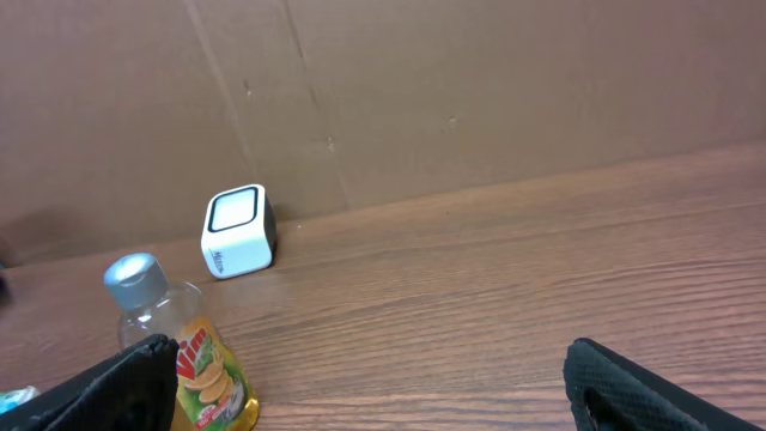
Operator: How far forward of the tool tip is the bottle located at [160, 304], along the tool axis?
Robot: 0.135m
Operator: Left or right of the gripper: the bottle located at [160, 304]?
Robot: left
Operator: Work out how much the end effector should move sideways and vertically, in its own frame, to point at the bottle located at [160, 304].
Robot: left 0.146m; down 0.090m
